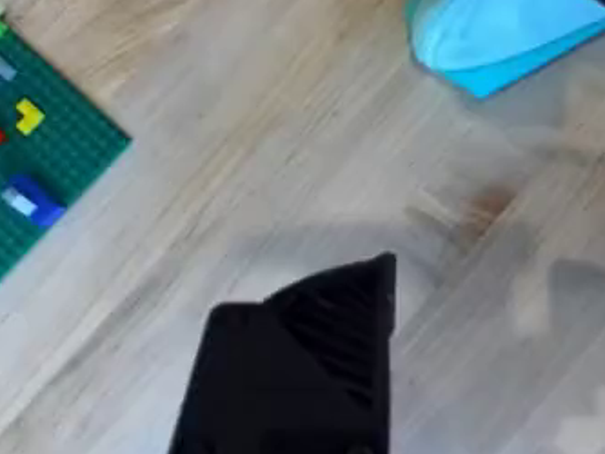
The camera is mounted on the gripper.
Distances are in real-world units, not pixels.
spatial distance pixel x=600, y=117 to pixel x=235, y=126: 0.224 m.
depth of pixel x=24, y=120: 0.432 m.
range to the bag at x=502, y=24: 0.349 m.
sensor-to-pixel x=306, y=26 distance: 0.418 m.
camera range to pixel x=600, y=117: 0.385 m.
